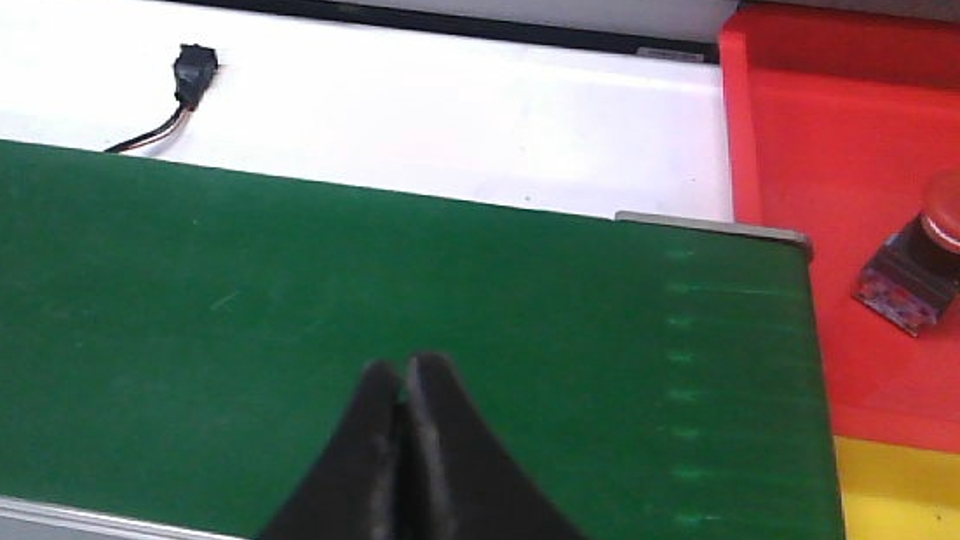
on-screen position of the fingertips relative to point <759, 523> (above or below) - Above
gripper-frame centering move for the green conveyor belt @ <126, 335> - Left: 4.2 inches, down: 3.7 inches
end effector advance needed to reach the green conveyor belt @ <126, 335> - 7.4 inches
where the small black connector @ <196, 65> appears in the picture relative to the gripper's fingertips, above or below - Above
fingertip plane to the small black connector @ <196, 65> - 15.2 inches
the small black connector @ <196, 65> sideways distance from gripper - Left: 4.7 inches
